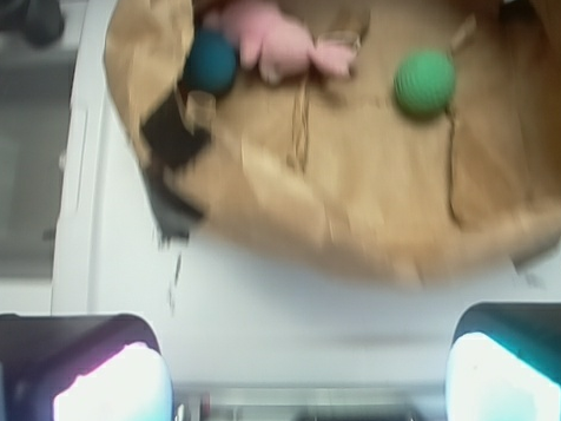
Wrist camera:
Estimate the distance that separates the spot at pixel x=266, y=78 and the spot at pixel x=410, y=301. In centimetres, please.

17.8 cm

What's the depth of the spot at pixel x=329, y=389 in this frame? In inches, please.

About 9.7 in.

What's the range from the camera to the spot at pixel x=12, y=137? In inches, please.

Looks like 12.6 in.

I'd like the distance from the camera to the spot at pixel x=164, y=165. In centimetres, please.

It's 15.8 cm away.

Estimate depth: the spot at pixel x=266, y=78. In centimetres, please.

Maybe 26.4 cm.

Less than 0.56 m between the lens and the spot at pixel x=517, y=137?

Yes.

